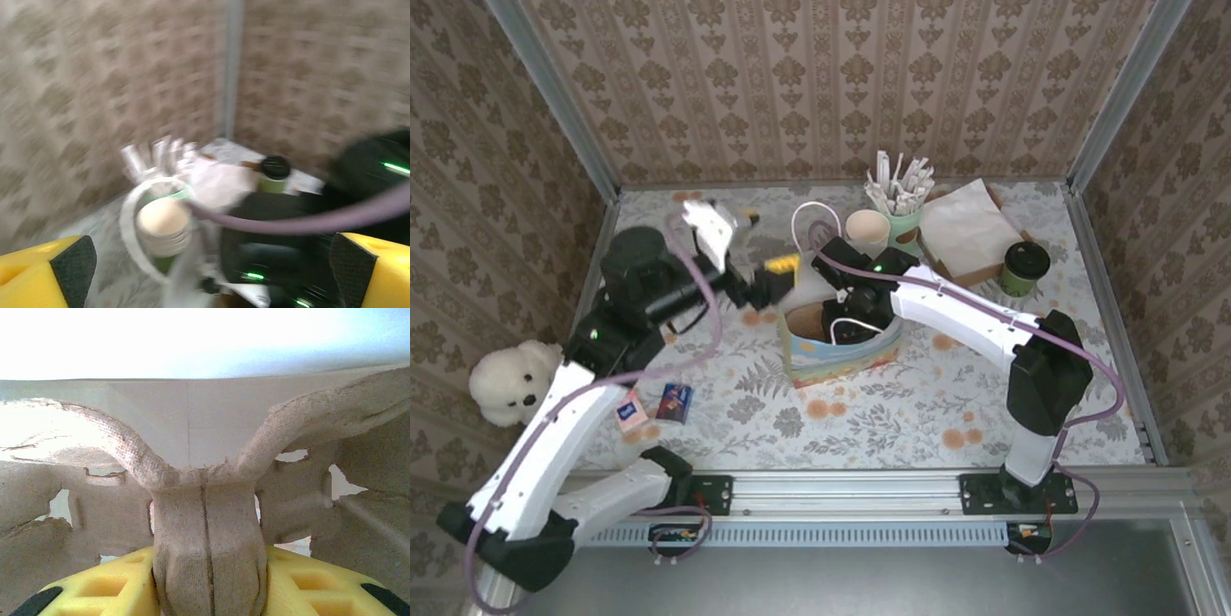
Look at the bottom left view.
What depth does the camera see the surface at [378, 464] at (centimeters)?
approx. 10.9 cm
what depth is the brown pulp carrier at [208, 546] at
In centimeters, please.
approx. 6.9 cm
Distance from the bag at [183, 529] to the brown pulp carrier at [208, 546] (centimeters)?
approx. 0.8 cm
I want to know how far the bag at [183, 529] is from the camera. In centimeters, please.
approx. 7.1 cm
